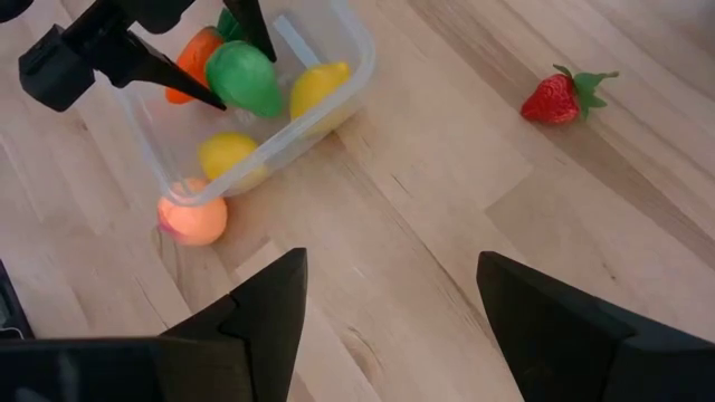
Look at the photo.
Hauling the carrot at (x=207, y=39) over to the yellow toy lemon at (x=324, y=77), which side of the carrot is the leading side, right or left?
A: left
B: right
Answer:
B
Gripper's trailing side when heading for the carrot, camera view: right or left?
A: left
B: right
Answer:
B
